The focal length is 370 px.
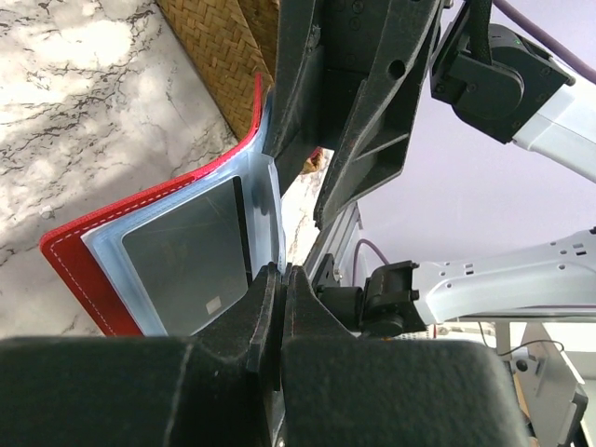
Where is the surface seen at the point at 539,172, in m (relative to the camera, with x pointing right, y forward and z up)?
(0.415, 0.628, 0.096)

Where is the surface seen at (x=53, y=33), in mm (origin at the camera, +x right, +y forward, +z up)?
(-136, 198, 107)

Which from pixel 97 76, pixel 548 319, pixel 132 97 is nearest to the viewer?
pixel 97 76

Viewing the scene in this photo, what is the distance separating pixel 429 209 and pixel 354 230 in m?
0.155

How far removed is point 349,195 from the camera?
188mm

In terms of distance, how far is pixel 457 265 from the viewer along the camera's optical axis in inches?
17.03

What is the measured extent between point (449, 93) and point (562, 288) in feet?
0.826

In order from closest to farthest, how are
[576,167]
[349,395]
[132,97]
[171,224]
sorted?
[349,395] < [171,224] < [132,97] < [576,167]

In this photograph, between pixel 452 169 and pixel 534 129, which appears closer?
pixel 534 129

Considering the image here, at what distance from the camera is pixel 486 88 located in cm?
23.9

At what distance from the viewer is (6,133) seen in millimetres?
173

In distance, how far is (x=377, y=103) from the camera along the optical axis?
166 millimetres

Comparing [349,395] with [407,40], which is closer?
[349,395]

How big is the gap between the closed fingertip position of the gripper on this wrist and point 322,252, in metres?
0.424

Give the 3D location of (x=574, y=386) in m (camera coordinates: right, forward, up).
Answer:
(0.490, 0.648, -0.285)

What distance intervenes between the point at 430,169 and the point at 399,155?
0.511m

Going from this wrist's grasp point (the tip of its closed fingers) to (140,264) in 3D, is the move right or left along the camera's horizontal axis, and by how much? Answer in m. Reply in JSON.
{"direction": "left", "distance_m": 0.054}

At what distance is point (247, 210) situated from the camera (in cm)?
16.4

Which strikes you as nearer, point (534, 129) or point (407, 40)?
point (407, 40)

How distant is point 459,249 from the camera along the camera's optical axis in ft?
2.449

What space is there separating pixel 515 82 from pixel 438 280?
0.822ft

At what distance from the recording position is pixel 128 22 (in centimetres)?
24.7

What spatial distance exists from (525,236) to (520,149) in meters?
0.173

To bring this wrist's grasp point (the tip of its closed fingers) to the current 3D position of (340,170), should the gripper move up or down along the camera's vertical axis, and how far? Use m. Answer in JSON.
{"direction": "up", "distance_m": 0.045}

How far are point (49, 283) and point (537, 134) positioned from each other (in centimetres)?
33.0

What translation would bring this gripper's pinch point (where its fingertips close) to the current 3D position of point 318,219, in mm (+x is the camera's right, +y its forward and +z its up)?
(15, 19, 23)

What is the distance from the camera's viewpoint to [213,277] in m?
0.166
